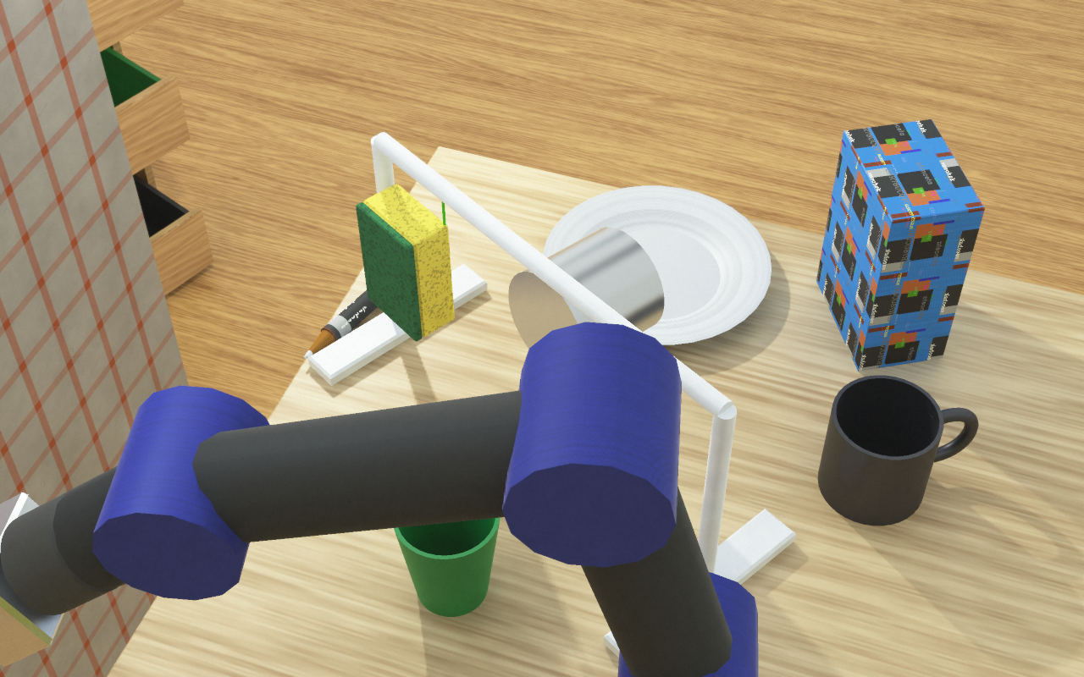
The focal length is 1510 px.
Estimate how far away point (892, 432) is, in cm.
112.0
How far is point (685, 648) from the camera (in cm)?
78.6
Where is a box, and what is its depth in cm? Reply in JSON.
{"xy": [897, 243], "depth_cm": 108.9}
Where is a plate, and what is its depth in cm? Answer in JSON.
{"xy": [685, 254], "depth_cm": 127.6}
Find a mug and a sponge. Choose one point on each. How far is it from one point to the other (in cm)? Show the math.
Mug: at (887, 431), depth ≈ 112.2 cm
Sponge: at (406, 261), depth ≈ 106.3 cm
Gap in the image plane ≈ 37.4 cm
Depth gap = 112.2 - 106.3 = 5.9 cm
Distance = √(gap in the image plane² + depth gap²) = √(37.4² + 5.9²) = 37.9 cm
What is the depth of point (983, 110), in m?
2.733
